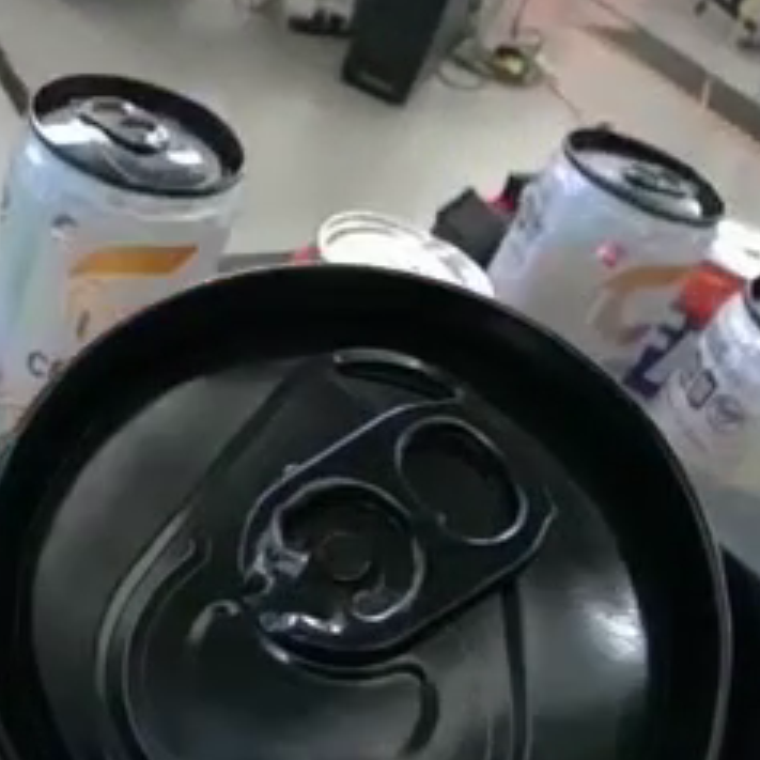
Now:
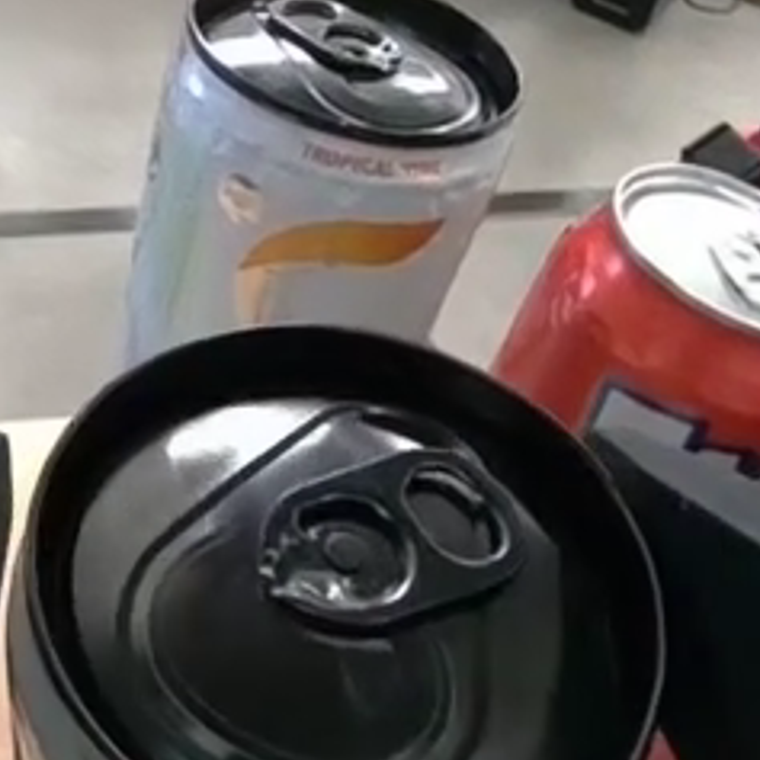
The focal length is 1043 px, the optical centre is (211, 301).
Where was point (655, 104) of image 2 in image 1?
[417, 168]
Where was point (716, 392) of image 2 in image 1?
hidden
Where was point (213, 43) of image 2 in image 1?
[47, 130]
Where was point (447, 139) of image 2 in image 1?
[197, 193]
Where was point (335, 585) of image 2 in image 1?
moved
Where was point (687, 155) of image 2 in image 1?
[437, 214]
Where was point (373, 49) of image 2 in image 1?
[151, 135]
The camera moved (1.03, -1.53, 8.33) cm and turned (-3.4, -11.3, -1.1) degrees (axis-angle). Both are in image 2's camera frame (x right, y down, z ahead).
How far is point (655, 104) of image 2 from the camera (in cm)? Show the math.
Same point in image 1: (417, 168)
Lens distortion: small
With the camera's turn undone = (417, 168) rotated by (3.4, 11.3, 1.1) degrees = (649, 100)
Parallax in x = 649 - 655 = -6 px, too small to triangulate
Depth ≈ 293.3 cm
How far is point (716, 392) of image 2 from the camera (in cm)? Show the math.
Same point in image 1: hidden, so can't triangulate
Depth ≈ 18.9 cm
